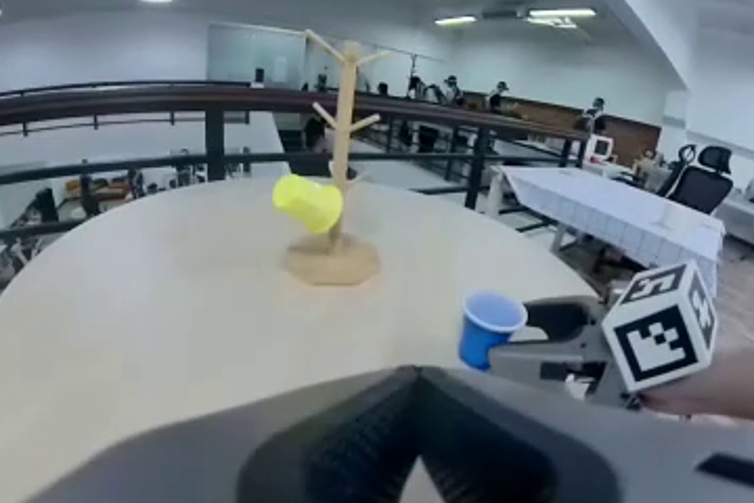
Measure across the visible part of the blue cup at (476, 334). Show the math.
Actual size ~ 8.5 cm
Edge pixels: (459, 355), (506, 299)
Size in the image = sqrt((506 - 459)**2 + (355 - 299)**2) = 73 px
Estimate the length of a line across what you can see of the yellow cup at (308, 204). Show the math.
Actual size ~ 9.8 cm
Edge pixels: (272, 194), (341, 214)
Size in the image = sqrt((341 - 272)**2 + (214 - 194)**2) = 72 px
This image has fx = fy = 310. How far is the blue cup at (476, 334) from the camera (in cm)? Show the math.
Distance = focal length * actual size / size in the image = 310 * 8.5 / 73 = 36.1 cm
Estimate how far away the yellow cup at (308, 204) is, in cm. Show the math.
Distance = focal length * actual size / size in the image = 310 * 9.8 / 72 = 42.2 cm
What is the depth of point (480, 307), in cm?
35.0
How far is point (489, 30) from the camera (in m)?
5.924
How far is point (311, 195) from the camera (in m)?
0.417
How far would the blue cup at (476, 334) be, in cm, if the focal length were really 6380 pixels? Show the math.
Distance = focal length * actual size / size in the image = 6380 * 8.5 / 73 = 742.9 cm
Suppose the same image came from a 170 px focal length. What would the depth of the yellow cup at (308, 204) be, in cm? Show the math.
Distance = focal length * actual size / size in the image = 170 * 9.8 / 72 = 23.1 cm
